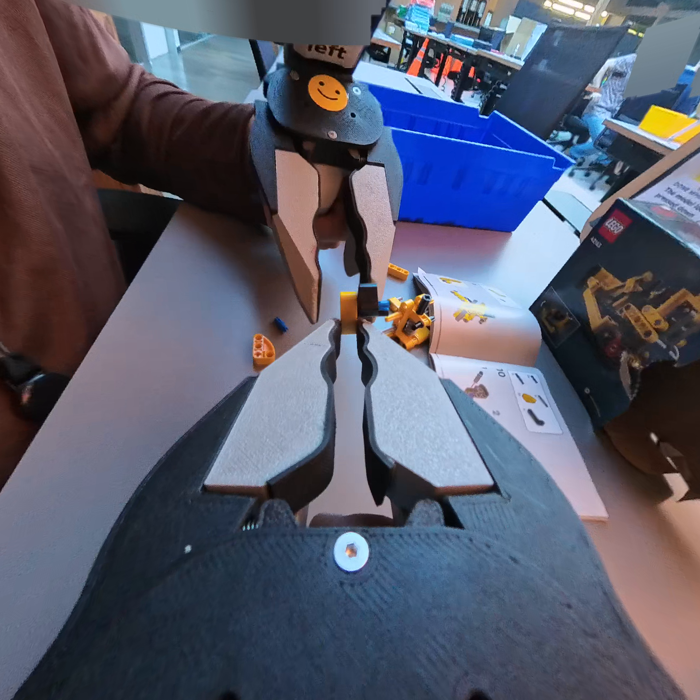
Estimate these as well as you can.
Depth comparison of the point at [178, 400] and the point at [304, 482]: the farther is the point at [178, 400].
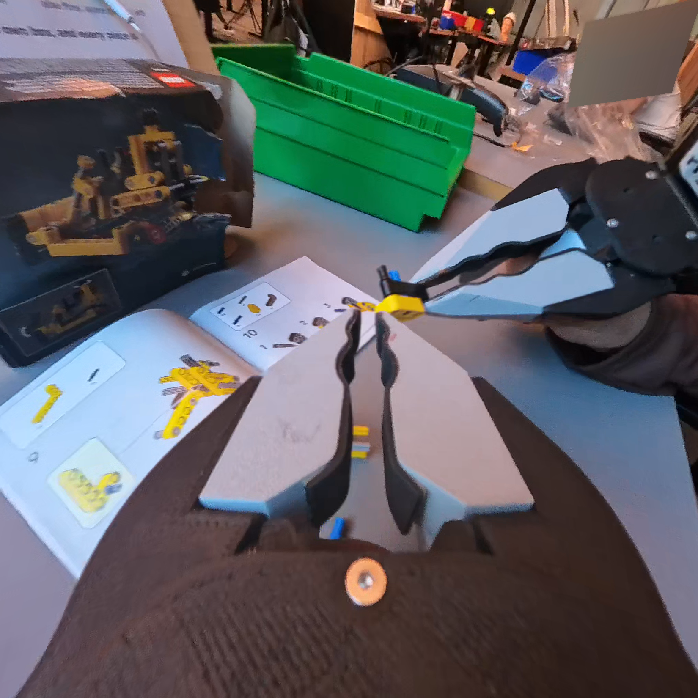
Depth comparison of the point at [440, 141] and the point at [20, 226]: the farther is the point at [440, 141].
